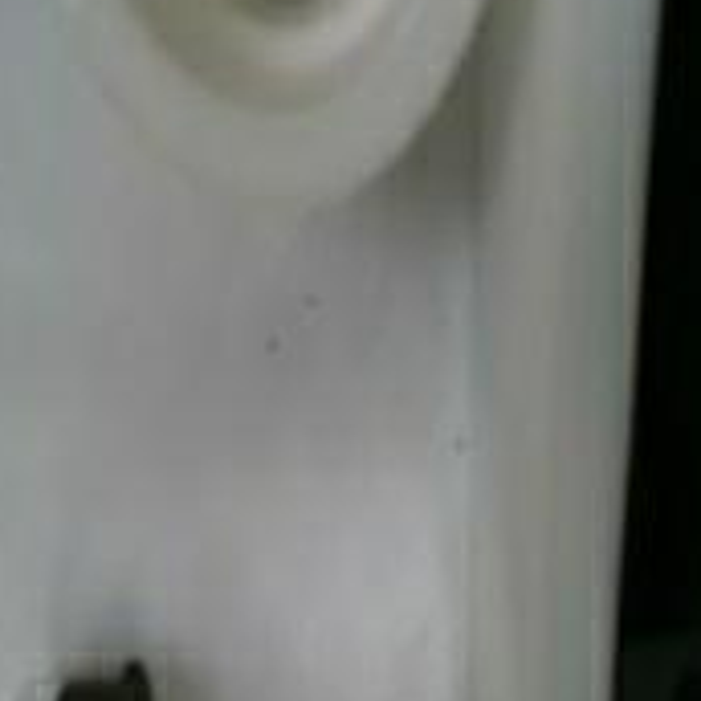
From the camera, how far is pixel (413,185)? In centimetres, please. Leave out the unit. -> 6.8
Roughly how far is pixel (413,185) from pixel (666,87) in the actual scene? In centimetres, please. Leave out the unit. -> 2.7
What's the camera depth reading for pixel (38,226)? In centimetres, please. Leave out the unit. -> 7.1
From this vantage point, how far off is pixel (226,193)? In centimetres, please. Leave out the unit. -> 7.0
Pixel (666,87) — depth? In centimetres, please. Leave out the unit. -> 6.6
Next, the distance between pixel (226,193) and pixel (99,552). In centimetres, please. Leave out the unit. -> 3.1
Pixel (38,226) and pixel (63,572): distance? In centimetres, please. Leave out the unit. -> 2.5
